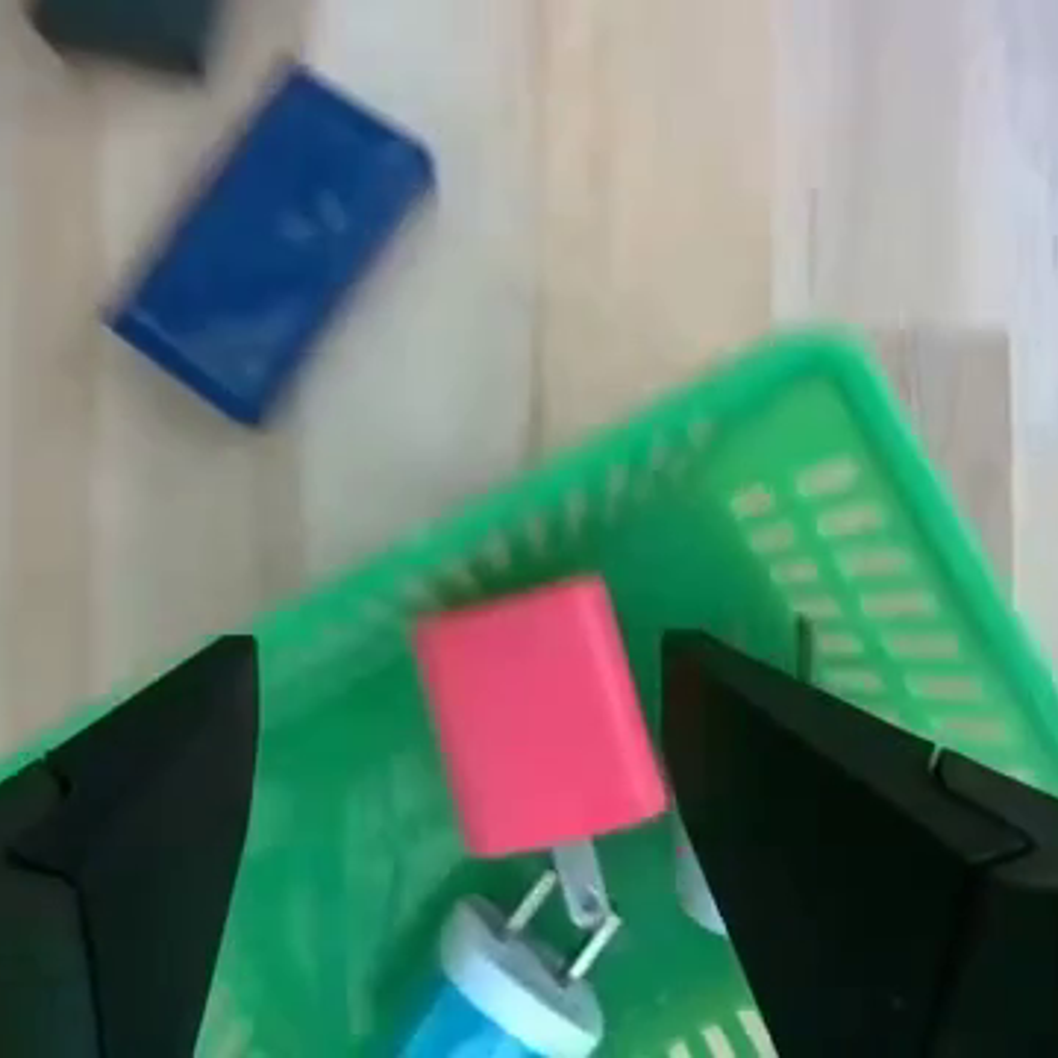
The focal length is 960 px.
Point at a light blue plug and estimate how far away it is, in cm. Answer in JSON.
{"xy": [501, 985], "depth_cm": 16.8}
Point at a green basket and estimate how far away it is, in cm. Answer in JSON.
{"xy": [836, 559], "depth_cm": 15.7}
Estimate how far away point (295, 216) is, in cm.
18.4
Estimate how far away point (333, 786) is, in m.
0.195
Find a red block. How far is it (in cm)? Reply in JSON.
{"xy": [539, 715], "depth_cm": 15.7}
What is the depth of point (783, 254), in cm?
19.3
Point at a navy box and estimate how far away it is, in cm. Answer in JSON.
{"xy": [271, 242], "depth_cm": 18.5}
